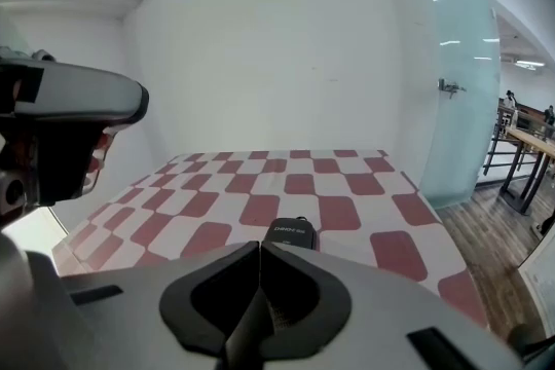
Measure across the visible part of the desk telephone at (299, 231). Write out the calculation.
Actual size ~ 5.4 cm
Edges: (269, 226), (317, 234)
Size in the image = sqrt((317 - 269)**2 + (234 - 226)**2) = 49 px
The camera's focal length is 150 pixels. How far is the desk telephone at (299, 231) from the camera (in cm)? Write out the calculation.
Distance from the camera = focal length * actual size / size in the image = 150 * 5.4 / 49 = 16.5 cm
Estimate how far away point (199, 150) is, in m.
1.27
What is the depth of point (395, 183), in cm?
27.3
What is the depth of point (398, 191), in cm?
25.0
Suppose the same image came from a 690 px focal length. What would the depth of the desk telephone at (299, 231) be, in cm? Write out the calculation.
Distance from the camera = focal length * actual size / size in the image = 690 * 5.4 / 49 = 76.0 cm
